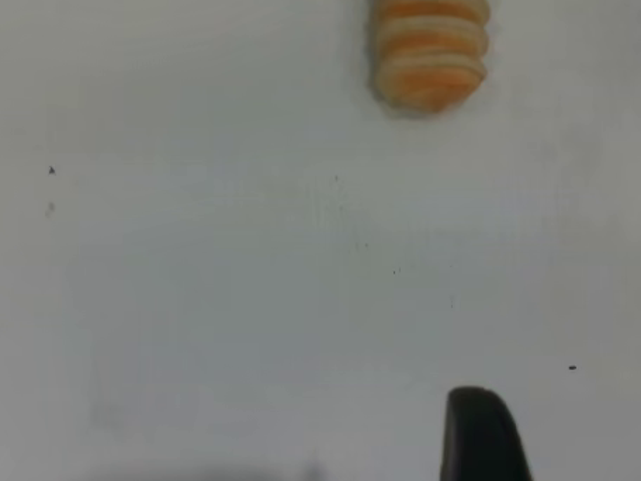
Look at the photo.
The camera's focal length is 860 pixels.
Prompt: What's the distance to pixel <404, 197> from the camera position? No need to be exact. Spell it out.
Response: Four hundred eighty millimetres.

Prompt: From the camera, how far is the bread near <432, 4>? No need to be exact. Spell it out.
Response: Four hundred sixty-seven millimetres.

Prompt: Give an estimate of the distance between pixel <404, 197> and the bread near <432, 4>. No need to be exact. Spell it out.
Response: One hundred four millimetres.

